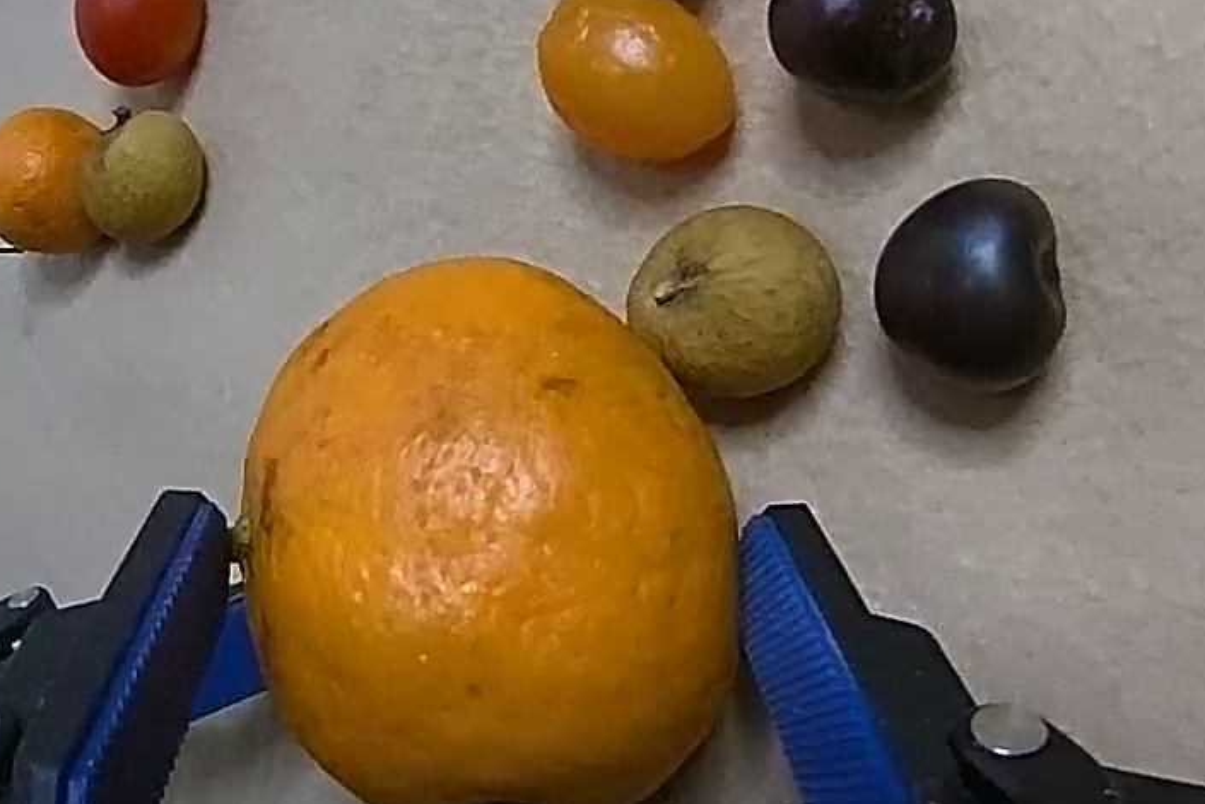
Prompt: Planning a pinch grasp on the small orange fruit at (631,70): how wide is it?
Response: About 2.8 cm, judging by the image.

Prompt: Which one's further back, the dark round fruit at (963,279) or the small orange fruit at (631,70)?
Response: The small orange fruit, by depth.

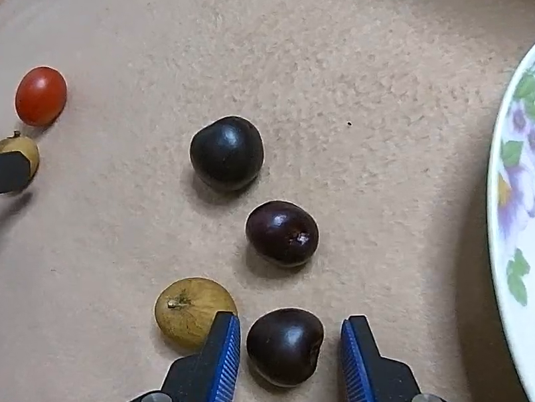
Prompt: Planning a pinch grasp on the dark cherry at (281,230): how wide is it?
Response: About 2.4 cm, judging by the image.

